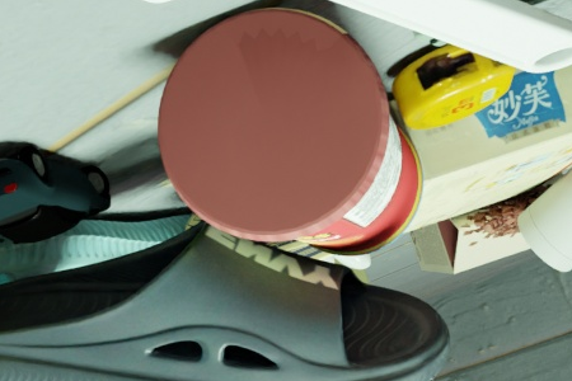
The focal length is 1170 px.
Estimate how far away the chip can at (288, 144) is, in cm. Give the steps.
Edge pixels: (159, 146), (412, 148)
Physical span parallel to the image plane ~ 11.4 cm
Span in the image = sqrt((412 - 159)**2 + (148 - 146)**2) = 253 px
Distance from the camera = focal length * physical span / span in the image = 1170 * 11.4 / 253 = 52.7 cm
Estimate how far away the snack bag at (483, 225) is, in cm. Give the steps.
Edge pixels: (411, 234), (553, 183)
Physical span parallel to the image plane ~ 12.1 cm
Span in the image = sqrt((553 - 411)**2 + (234 - 183)**2) = 151 px
Distance from the camera = focal length * physical span / span in the image = 1170 * 12.1 / 151 = 93.8 cm
